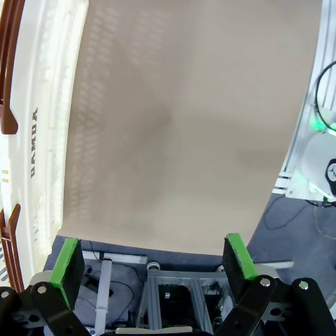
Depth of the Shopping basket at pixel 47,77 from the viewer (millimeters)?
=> It's about 222 millimeters away.
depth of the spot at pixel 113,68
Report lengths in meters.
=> Depth: 0.326 meters.
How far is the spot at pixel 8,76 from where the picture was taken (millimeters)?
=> Around 136 millimeters.
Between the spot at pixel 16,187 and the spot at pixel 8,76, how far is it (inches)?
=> The distance is about 3.7 inches.
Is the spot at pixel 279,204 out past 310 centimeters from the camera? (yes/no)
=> no
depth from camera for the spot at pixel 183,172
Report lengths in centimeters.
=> 39.9 centimeters or so.
